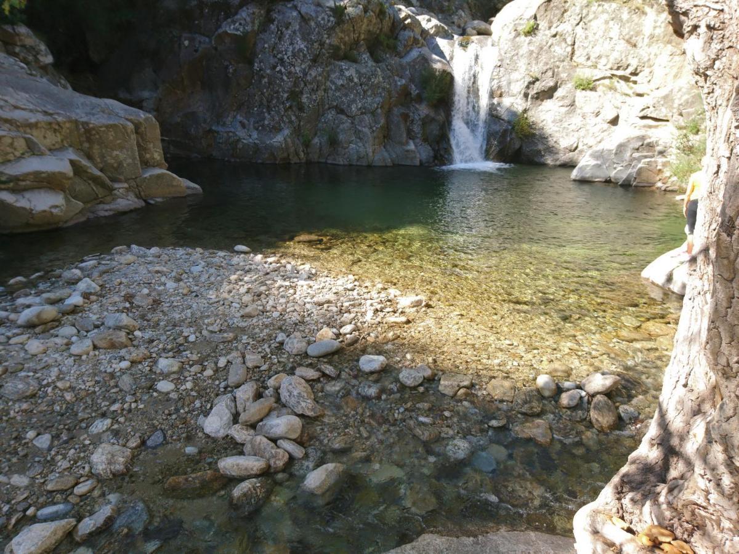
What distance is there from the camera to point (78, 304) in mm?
5156

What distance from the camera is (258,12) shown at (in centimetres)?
2167

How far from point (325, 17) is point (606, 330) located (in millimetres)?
21696

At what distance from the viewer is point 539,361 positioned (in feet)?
15.0

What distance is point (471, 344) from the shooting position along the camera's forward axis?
4871mm

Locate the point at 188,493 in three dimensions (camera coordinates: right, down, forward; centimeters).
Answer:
(-120, 144, 291)

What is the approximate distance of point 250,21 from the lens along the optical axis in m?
21.5

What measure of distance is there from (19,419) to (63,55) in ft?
87.0

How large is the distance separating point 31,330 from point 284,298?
8.91 feet

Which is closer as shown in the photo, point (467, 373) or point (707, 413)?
point (707, 413)

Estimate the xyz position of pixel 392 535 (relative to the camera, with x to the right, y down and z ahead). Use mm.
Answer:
(142, 1584, 2689)

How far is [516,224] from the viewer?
35.0 ft

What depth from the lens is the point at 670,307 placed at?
611cm

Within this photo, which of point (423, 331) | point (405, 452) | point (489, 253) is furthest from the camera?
point (489, 253)

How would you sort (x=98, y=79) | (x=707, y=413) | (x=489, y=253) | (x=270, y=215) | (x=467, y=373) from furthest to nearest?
(x=98, y=79) > (x=270, y=215) > (x=489, y=253) > (x=467, y=373) > (x=707, y=413)

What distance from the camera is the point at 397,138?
75.4 feet

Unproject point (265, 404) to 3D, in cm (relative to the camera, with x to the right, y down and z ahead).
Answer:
(-87, 106, 366)

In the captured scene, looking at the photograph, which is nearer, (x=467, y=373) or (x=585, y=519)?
(x=585, y=519)

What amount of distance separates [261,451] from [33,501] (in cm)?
141

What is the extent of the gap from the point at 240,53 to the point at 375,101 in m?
7.18

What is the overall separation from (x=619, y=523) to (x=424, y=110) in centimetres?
2352

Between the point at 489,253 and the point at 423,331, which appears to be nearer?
the point at 423,331

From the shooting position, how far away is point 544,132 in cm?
2320
